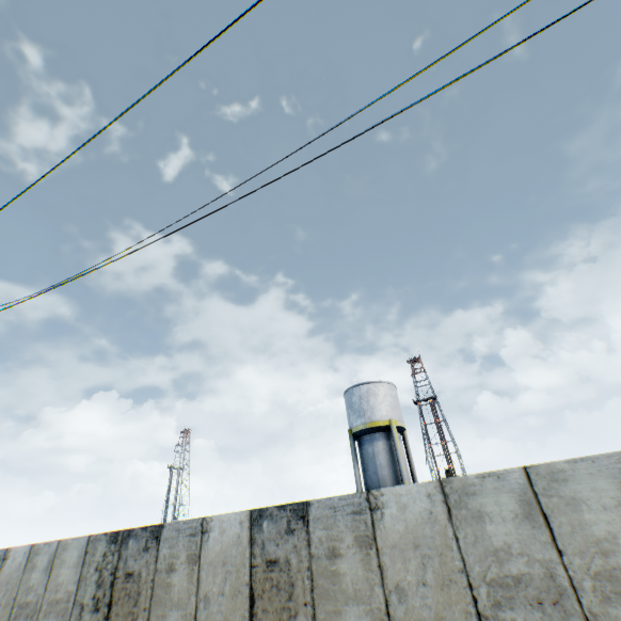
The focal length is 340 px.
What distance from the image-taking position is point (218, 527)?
6.92 metres

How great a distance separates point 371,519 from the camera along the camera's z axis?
18.6 feet

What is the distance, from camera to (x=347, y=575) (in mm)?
5464

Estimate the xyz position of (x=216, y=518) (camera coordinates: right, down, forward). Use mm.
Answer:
(-1933, 4319, 7042)

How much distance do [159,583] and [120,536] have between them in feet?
5.77

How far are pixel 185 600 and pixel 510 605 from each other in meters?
5.63

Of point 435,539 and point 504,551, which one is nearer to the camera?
point 504,551

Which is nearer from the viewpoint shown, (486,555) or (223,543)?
(486,555)

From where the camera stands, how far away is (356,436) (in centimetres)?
2492

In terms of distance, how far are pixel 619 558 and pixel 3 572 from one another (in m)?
13.8

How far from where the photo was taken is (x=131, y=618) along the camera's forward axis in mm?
6923

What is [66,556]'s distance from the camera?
855 centimetres

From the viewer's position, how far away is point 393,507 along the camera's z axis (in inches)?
220

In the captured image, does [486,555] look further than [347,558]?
No

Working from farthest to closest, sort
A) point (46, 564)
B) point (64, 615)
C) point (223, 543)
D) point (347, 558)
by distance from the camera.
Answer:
point (46, 564), point (64, 615), point (223, 543), point (347, 558)

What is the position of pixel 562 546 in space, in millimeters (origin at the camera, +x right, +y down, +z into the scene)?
(3220, 3073, 4465)

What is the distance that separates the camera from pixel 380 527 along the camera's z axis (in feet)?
18.2

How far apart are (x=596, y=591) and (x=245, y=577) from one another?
5.21m

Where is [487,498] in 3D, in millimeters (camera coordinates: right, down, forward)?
(2565, 2801, 5058)

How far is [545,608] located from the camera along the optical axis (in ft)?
14.1

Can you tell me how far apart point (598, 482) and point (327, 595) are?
426 centimetres

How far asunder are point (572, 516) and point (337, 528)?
338cm

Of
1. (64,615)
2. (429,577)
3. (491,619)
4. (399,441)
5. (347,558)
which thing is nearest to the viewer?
(491,619)
